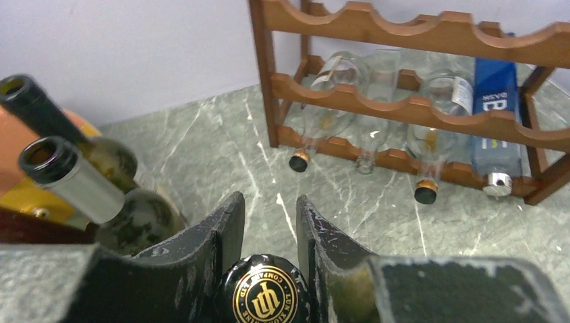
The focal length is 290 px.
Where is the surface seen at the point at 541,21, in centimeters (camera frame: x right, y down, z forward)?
(55.0, -30.0, 62.4)

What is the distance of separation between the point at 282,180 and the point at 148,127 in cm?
30.2

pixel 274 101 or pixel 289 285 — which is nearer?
pixel 289 285

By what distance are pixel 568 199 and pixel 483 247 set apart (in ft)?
0.56

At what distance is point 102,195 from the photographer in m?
0.20

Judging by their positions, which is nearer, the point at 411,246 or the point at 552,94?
the point at 411,246

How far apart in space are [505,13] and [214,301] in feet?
2.97

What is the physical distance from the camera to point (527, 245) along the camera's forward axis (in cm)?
40.5

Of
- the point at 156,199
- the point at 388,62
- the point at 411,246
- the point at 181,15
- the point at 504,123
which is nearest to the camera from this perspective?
the point at 156,199

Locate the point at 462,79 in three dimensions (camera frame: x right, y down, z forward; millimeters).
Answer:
(298, -138, 486)

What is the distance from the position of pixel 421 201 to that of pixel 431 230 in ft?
0.17

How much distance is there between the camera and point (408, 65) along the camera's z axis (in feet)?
2.00

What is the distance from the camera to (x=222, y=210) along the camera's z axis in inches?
4.47

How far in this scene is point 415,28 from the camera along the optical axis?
0.30 meters

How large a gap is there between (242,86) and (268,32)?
0.28 metres

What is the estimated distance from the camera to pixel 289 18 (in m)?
0.33

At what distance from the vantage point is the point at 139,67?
21.04 inches

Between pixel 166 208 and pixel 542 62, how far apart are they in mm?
387

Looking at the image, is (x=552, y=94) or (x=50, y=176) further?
(x=552, y=94)

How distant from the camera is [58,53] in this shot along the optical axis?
47.6 centimetres

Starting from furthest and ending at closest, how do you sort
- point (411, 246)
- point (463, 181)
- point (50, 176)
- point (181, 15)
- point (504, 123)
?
point (181, 15) → point (463, 181) → point (411, 246) → point (504, 123) → point (50, 176)

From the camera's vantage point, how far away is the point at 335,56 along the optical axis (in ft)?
1.79

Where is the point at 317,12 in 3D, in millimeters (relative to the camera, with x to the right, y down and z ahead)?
(58, -268, 523)
